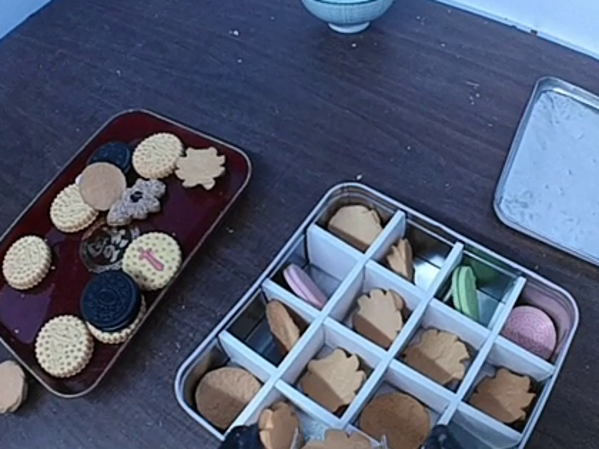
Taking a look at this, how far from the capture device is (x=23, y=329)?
343mm

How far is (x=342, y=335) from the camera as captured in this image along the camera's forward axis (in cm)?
27.6

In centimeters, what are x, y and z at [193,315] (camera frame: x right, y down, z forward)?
(-7.7, 6.6, 34.2)

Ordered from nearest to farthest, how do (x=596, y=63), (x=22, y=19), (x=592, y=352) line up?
(x=592, y=352) → (x=596, y=63) → (x=22, y=19)

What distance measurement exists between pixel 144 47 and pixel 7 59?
0.226 meters

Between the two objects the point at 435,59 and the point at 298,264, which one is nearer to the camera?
the point at 298,264

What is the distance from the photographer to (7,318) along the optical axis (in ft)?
1.147

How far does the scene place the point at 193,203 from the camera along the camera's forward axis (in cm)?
39.1

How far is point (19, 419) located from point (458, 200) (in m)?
0.384

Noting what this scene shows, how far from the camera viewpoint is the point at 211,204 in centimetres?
38.7

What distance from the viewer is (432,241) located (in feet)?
1.011

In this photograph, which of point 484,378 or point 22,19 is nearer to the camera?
point 484,378

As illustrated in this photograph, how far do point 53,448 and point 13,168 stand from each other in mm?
287

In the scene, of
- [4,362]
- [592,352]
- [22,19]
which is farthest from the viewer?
[22,19]

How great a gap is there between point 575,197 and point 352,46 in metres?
0.275

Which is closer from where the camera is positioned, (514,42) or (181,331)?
(181,331)

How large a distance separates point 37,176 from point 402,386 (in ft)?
1.266

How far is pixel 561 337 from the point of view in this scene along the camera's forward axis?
0.877 ft

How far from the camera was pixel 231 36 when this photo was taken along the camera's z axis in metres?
0.519

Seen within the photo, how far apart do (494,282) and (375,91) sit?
0.234m

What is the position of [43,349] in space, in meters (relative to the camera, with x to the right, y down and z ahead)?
(-0.191, 0.095, 0.320)

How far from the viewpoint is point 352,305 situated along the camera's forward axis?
0.989ft

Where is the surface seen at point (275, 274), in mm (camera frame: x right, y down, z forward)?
(-15, 31, 301)
